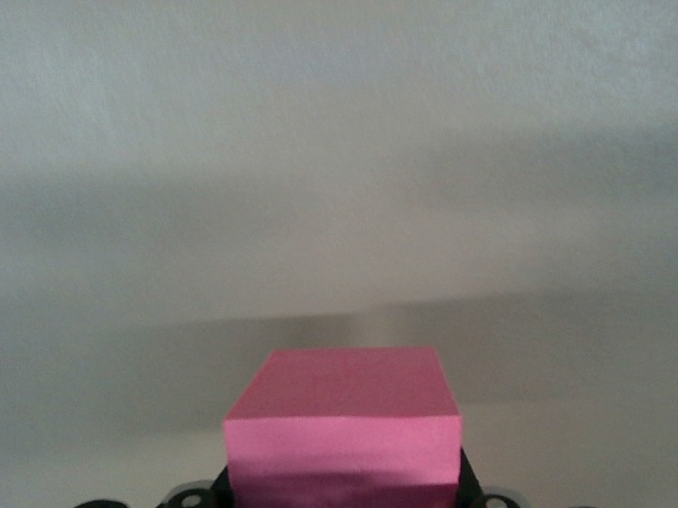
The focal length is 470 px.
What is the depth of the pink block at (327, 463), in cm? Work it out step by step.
True size ≈ 5.8 cm
Edge pixels: (229, 463), (458, 463)
Size in pixels = 458 − 229 = 229 px
Distance = focal length × true size ÷ size in pixels = 470 × 5.8 ÷ 229 = 11.9 cm
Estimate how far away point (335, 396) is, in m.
0.127
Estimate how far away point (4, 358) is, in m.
0.240
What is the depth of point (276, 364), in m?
0.151
